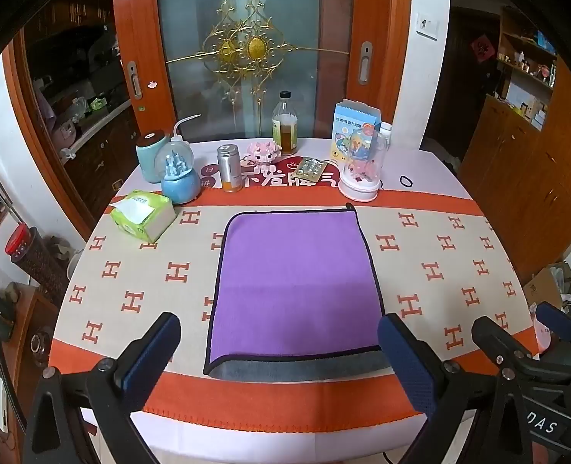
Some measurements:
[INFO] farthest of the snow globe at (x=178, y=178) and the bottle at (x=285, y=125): The bottle.
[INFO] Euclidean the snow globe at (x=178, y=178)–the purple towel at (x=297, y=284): 36.0 cm.
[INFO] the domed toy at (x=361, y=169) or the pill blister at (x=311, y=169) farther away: The pill blister.
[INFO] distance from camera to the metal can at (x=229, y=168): 52.6 cm.
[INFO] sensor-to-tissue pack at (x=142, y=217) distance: 42.8 cm.
